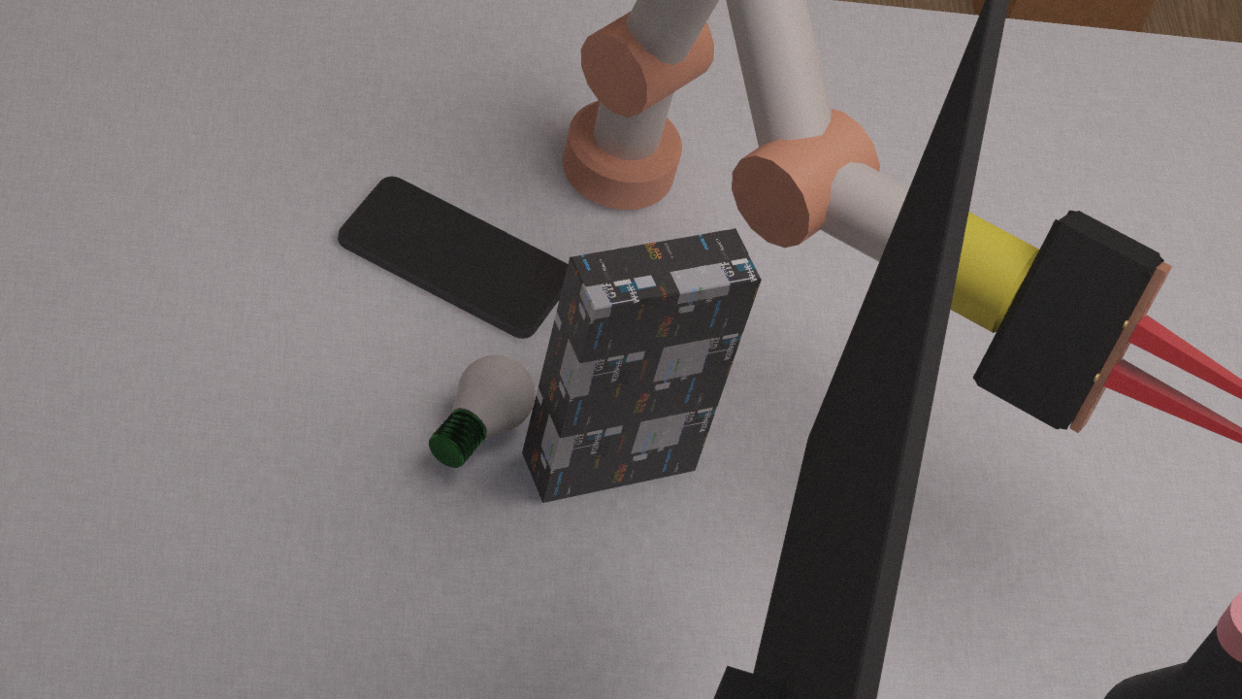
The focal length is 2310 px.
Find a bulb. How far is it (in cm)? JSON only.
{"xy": [483, 408], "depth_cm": 137.4}
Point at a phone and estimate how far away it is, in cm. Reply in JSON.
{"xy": [455, 256], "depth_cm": 148.3}
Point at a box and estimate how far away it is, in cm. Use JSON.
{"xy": [637, 362], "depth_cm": 130.0}
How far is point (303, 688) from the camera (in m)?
1.279
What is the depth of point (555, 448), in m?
1.344
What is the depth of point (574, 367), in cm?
128.7
